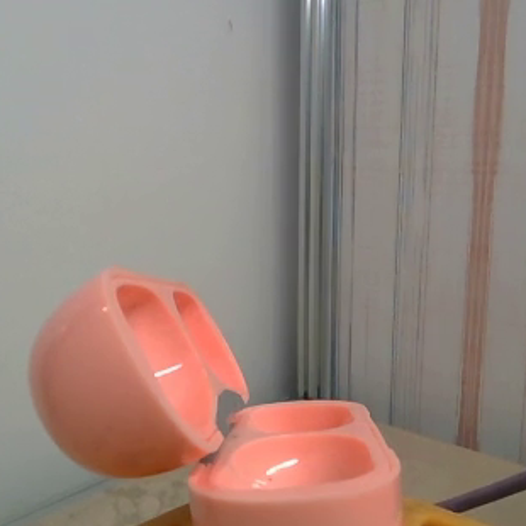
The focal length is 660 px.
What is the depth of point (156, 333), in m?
0.078
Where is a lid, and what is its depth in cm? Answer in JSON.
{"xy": [131, 363], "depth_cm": 5.9}
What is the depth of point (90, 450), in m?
0.067
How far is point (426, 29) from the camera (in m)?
0.845
